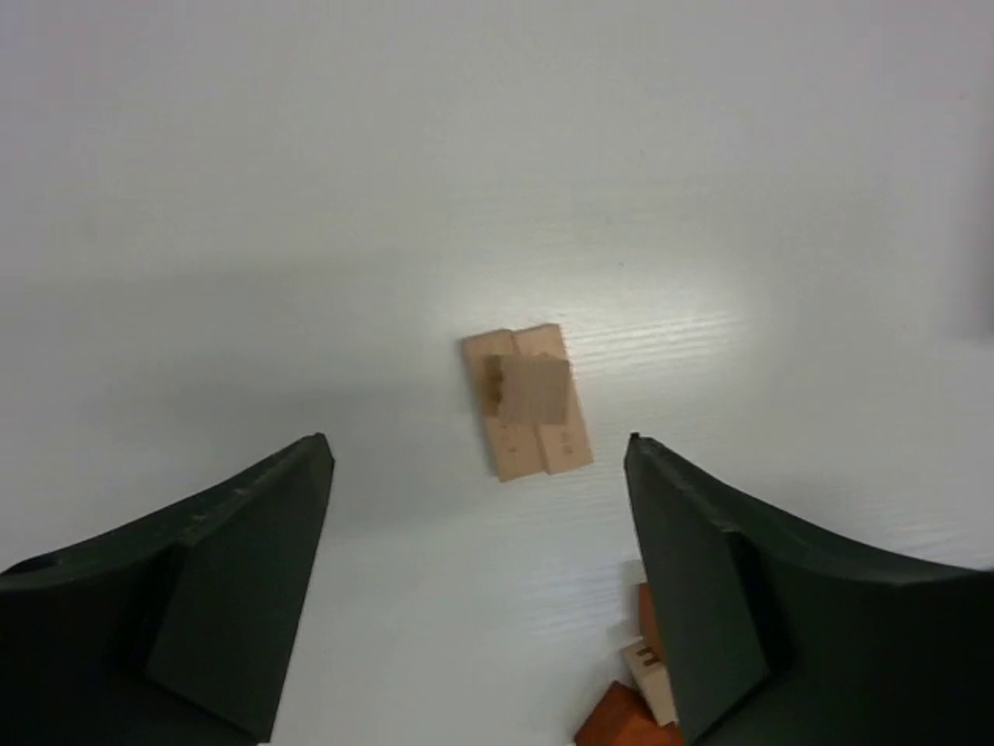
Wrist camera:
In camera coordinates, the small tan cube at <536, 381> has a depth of 289 millimeters.
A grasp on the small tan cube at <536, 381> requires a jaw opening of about 33 millimeters.
